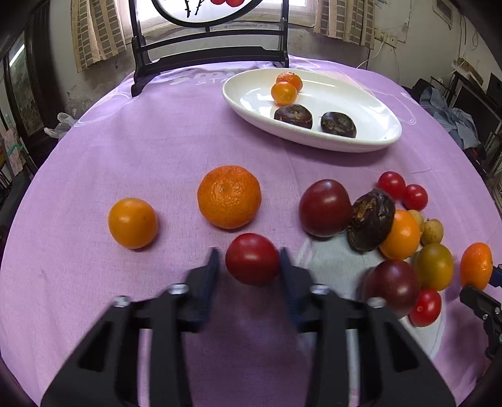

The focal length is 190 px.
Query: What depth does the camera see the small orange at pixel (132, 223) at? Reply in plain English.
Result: In this image, the depth of the small orange at pixel (132, 223) is roughly 10.9 cm.
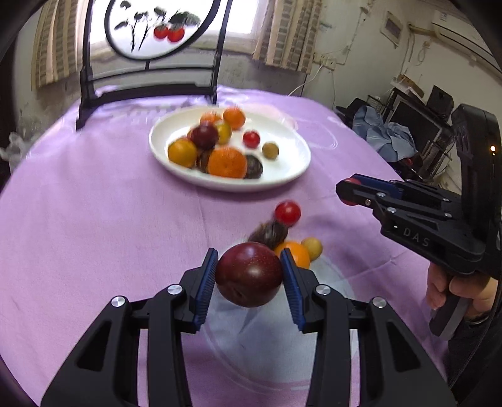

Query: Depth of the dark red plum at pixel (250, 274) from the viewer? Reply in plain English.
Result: The distance between the lens and the dark red plum at pixel (250, 274) is 9.7 cm.
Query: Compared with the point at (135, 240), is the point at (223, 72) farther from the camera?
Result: Yep
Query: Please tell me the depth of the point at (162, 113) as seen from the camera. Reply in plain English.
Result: The camera is separated from the point at (162, 113) by 36.0 cm.
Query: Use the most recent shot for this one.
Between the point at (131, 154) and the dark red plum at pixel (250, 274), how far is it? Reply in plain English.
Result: Going straight from the dark red plum at pixel (250, 274) to the point at (131, 154) covers 26.8 cm.
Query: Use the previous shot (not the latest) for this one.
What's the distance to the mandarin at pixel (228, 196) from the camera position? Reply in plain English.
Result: Seen from the camera, the mandarin at pixel (228, 196) lies at a depth of 12.0 cm.
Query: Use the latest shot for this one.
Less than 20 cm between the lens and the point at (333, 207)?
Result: Nope
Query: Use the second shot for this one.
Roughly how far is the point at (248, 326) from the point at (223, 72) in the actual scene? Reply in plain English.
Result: The point at (223, 72) lies at a distance from the point at (248, 326) of about 113.9 cm.
